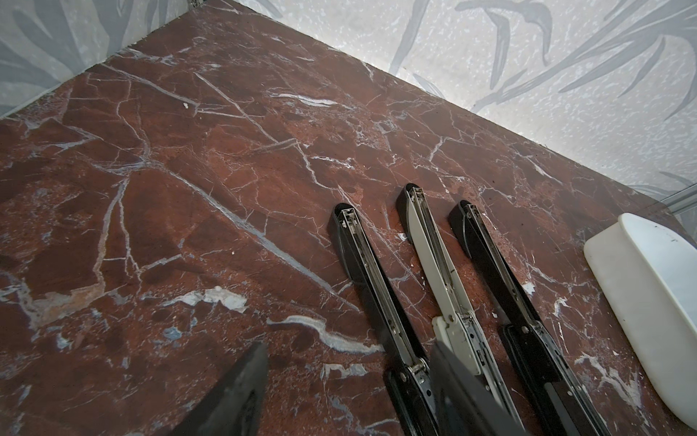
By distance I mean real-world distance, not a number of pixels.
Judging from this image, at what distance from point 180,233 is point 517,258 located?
0.39 meters

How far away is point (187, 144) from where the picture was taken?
0.818ft

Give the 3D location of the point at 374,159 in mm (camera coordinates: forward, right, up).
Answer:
(335, 37, 73)

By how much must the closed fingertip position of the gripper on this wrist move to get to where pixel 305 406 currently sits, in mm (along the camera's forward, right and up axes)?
(75, -28, -72)

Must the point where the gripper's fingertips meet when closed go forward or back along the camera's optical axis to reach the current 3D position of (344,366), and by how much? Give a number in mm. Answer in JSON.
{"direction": "forward", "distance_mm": 96}

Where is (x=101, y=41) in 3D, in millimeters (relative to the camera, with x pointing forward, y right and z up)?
(328, -331, 221)

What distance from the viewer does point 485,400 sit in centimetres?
6.4

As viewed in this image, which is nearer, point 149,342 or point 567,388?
point 149,342

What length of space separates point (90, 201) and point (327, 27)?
0.48 meters

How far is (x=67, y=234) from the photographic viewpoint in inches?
6.95

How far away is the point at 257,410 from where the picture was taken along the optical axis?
3.39 inches

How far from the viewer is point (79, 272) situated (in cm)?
16.7

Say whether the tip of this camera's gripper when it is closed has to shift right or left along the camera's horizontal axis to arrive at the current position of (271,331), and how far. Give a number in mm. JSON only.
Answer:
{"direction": "left", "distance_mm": 57}

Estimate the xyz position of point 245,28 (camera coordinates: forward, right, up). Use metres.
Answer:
(0.404, -0.169, 0.290)

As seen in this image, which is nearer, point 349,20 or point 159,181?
point 159,181

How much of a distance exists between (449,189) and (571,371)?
0.22 m

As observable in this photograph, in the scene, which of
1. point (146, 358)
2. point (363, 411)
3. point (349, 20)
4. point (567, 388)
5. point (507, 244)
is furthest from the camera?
point (349, 20)

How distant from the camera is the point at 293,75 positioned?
380 millimetres

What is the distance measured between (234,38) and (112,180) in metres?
0.29

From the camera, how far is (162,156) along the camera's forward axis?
234mm

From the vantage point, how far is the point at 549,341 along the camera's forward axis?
0.23 meters

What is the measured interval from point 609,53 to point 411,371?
0.65 metres

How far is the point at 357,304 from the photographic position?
0.22 m

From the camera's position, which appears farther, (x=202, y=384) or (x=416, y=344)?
(x=416, y=344)

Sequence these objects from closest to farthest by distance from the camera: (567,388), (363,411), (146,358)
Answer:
(146,358)
(363,411)
(567,388)

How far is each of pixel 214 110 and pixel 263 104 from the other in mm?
61

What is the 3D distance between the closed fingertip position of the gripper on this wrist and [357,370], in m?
0.12
